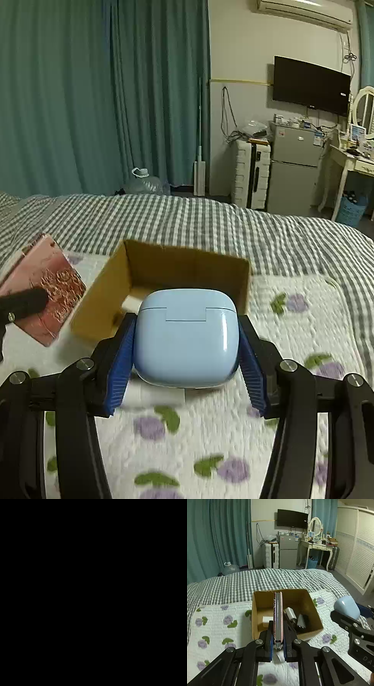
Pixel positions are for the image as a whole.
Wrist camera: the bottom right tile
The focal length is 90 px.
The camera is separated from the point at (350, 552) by 174.5 cm.
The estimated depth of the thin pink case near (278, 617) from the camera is 10.1 cm.
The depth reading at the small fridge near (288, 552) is 188.7 cm.
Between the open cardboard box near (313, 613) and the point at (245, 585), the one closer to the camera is the open cardboard box near (313, 613).
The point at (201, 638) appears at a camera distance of 25.8 cm.
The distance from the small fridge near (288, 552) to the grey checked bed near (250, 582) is 163.4 cm.
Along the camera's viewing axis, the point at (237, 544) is 181.7 cm out.
